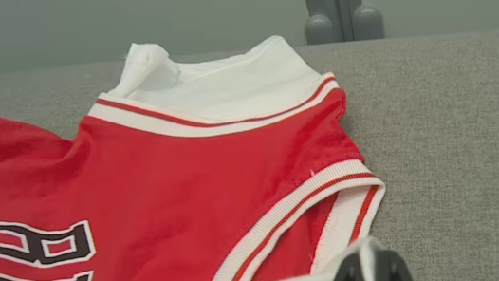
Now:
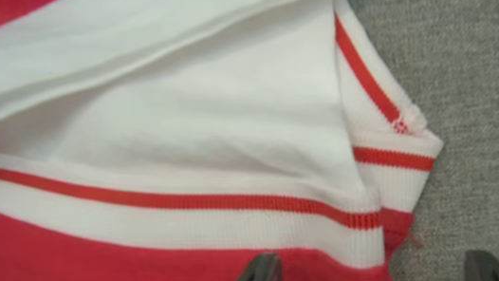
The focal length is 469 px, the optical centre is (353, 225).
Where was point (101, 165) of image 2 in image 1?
out of view
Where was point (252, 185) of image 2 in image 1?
out of view
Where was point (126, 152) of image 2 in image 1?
out of view
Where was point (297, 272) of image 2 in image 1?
out of view
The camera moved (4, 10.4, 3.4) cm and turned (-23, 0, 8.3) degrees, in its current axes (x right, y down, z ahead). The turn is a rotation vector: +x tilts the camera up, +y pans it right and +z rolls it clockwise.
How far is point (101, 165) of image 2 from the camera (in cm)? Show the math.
Same point in image 1: out of view, so can't triangulate
Estimated depth ~ 12.7 cm
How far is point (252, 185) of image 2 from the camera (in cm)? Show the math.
Same point in image 1: out of view, so can't triangulate
Estimated depth ~ 12.1 cm
